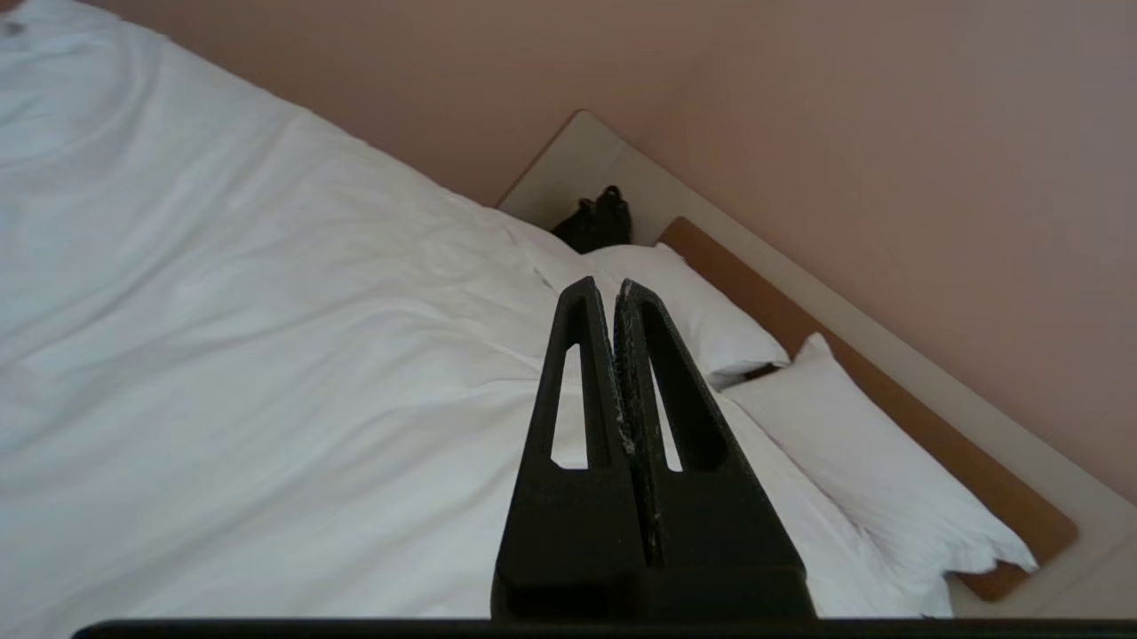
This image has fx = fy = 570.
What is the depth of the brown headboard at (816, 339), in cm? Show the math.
Physical size ≈ 167.9 cm
Endpoints: (675, 219), (1063, 549)
Apparent size = √((1063 - 675)² + (549 - 219)²) = 509 px
Depth = focal length × physical size / apparent size = 570 × 167.9 / 509 = 188.0 cm
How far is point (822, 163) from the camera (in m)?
2.20
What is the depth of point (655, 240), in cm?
259.6
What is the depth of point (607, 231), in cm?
255.1
